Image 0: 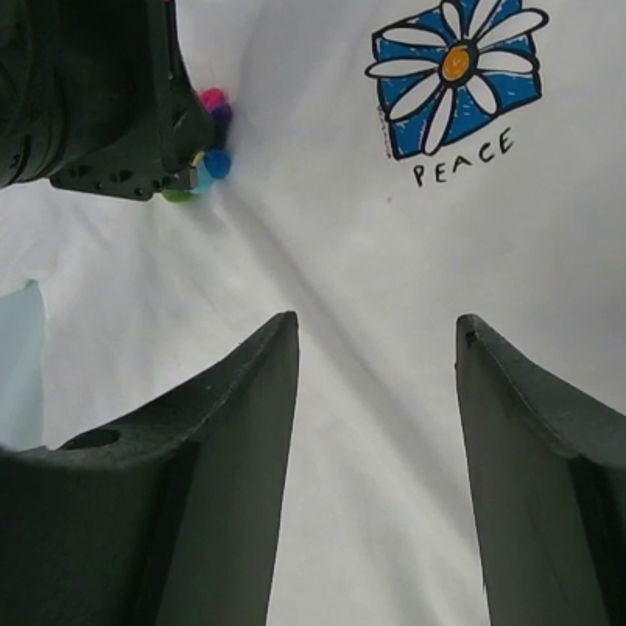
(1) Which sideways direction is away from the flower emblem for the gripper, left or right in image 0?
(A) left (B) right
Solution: A
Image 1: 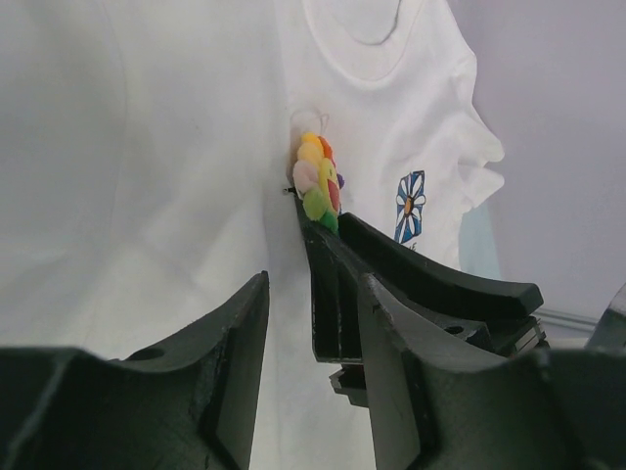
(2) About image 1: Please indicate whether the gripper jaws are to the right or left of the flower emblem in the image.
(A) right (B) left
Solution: B
